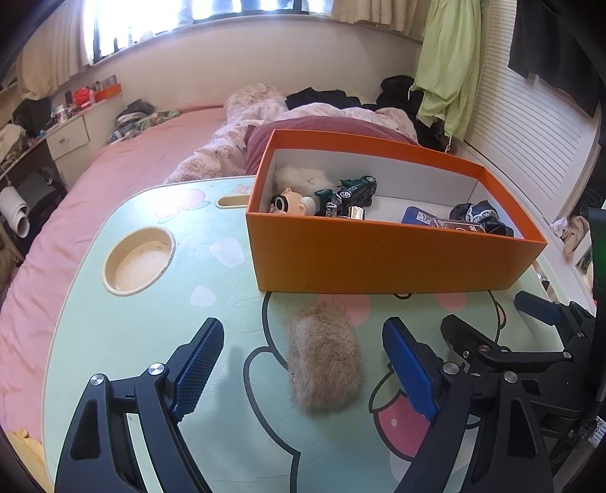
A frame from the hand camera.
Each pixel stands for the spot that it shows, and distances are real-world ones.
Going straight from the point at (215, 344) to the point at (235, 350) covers 3cm.
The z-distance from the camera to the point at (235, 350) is 13cm.
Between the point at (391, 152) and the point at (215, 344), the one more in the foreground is the point at (215, 344).
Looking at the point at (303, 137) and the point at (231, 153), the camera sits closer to the point at (303, 137).
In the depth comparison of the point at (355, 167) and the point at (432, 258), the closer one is the point at (432, 258).
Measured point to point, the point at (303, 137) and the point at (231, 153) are 25cm apart.
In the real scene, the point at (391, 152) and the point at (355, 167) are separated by 4cm, point to point.
